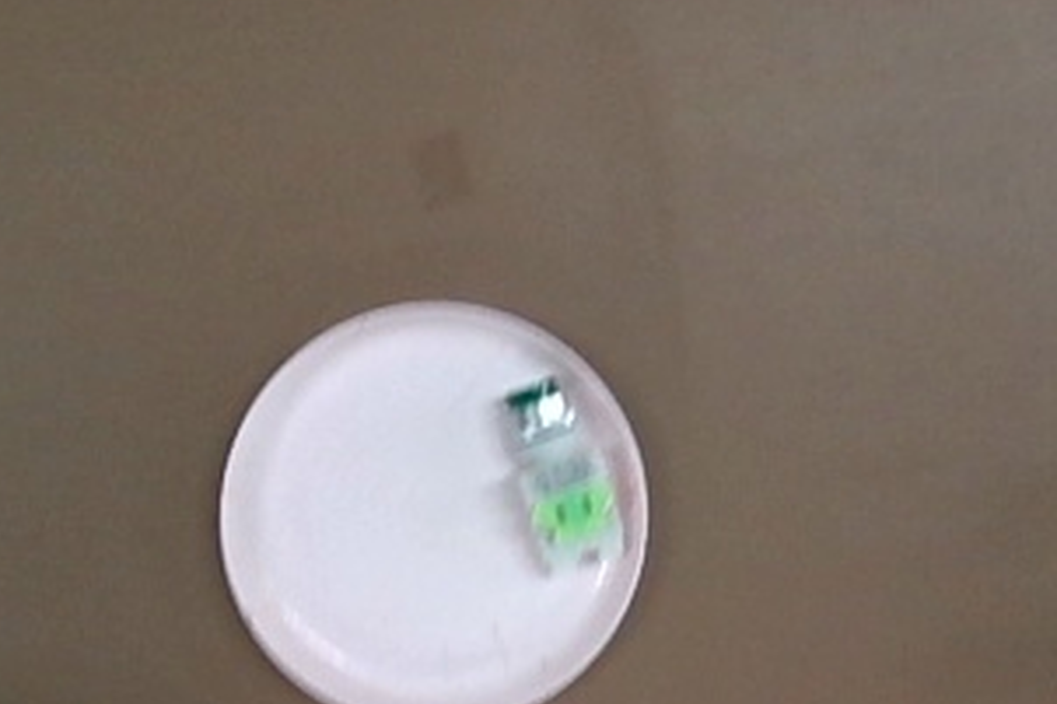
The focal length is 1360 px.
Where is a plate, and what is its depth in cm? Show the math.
Pixel: (386, 572)
Edge pixels: (222, 516), (645, 516)
Apparent size = 645 − 222 = 423 px
Real size ≈ 18.6 cm
Depth = focal length × real size ÷ apparent size = 1360 × 18.6 ÷ 423 = 59.8 cm
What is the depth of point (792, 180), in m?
0.609
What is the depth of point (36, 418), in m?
0.586
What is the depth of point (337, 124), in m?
0.586
